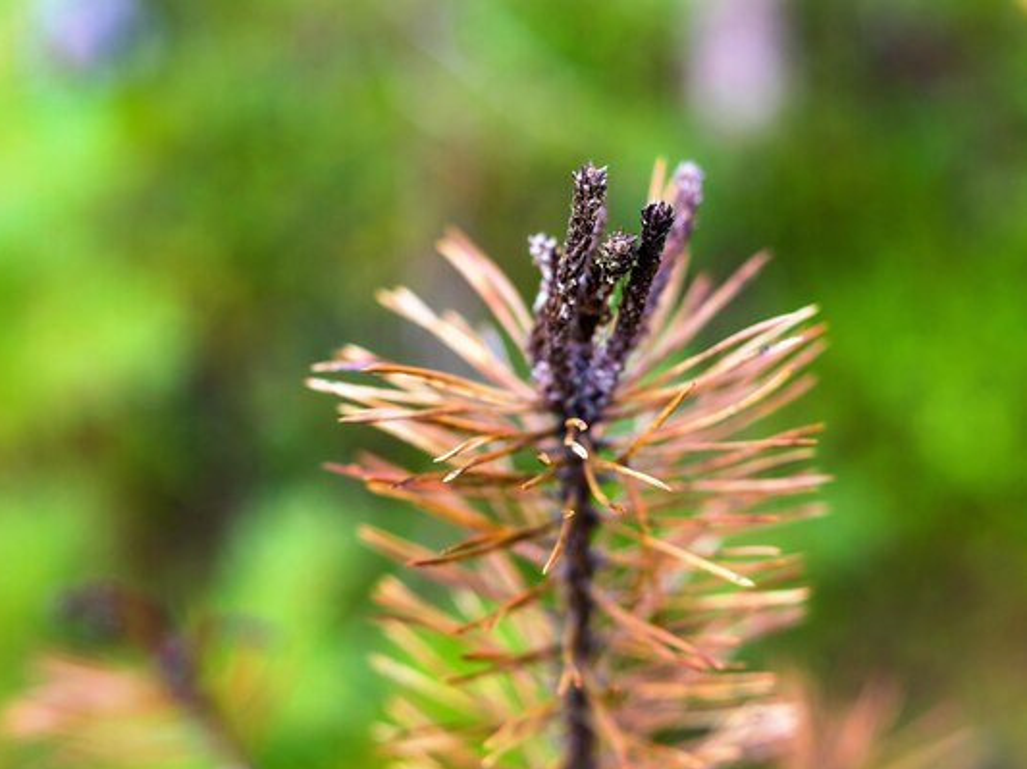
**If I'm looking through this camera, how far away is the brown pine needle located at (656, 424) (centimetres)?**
24.6 centimetres

